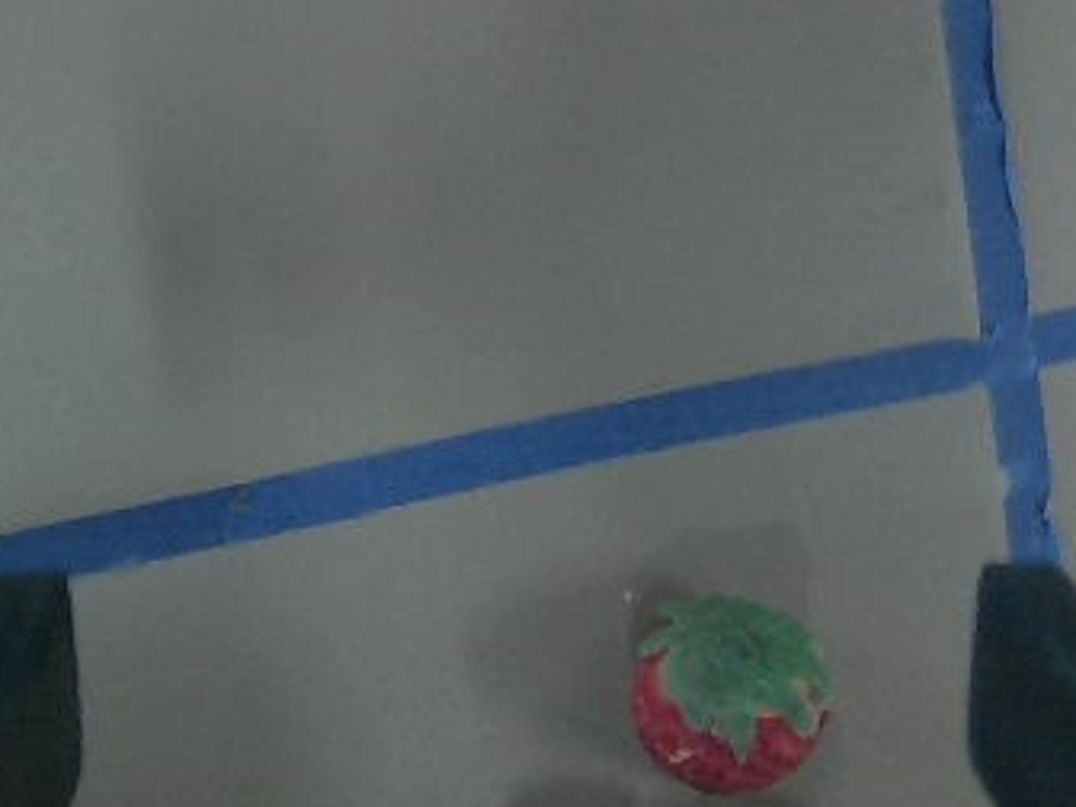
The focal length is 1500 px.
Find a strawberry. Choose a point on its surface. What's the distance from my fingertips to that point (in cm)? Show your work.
Where the fingertips would meet: at (520, 611), depth ≈ 15.9 cm
Strawberry: at (731, 677), depth ≈ 23.8 cm
Ahead = object depth − fingertip depth = 23.8 − 15.9 = 7.9 cm
Right of the fingertips ≈ 3.9 cm
Down from the fingertips ≈ 3.0 cm
Straight-line distance = √(ahead² + right² + down²) = √(7.9² + 3.9² + 3.0²) = 9.3 cm
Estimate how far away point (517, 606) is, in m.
0.26
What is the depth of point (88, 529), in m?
0.24
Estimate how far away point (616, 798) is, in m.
0.26
